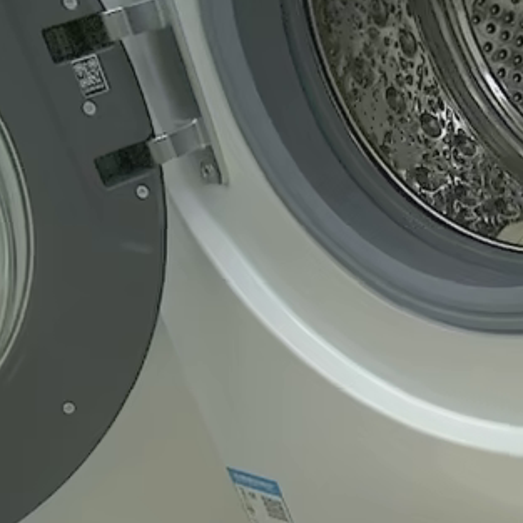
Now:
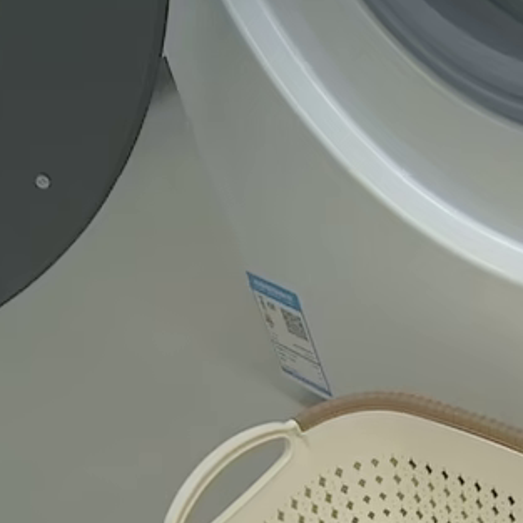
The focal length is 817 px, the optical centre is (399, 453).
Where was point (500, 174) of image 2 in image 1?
[447, 364]
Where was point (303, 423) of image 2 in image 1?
out of view
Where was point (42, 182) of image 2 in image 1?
[68, 408]
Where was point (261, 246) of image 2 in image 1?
[244, 443]
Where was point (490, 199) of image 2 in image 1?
[441, 384]
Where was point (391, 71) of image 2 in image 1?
[351, 296]
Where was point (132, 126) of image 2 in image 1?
[142, 356]
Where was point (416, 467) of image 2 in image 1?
out of view
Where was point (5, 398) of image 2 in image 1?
out of view
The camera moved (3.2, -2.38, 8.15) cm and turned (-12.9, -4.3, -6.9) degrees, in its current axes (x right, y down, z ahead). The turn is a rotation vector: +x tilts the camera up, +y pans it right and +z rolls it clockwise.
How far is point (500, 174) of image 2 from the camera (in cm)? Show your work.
Match in image 1: (447, 364)
Lens distortion: small
Corrected for the turn = (447, 364) rotated by (12.9, 4.3, 6.9) degrees = (536, 179)
Parallax in x = 536 - 500 = 36 px
Pixels from centre = 536 - 399 = 137 px
Depth = (focal length * move right - pixels from centre * move ahead) / parallax = (817 * 3.2 - 137 * 8.15) / 36 = (2614.4 - 1116.55) / 36 = 1497.85 / 36 = 41.6 cm
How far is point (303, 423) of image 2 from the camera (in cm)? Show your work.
Match in image 1: out of view, so can't triangulate
Depth ≈ 50.9 cm
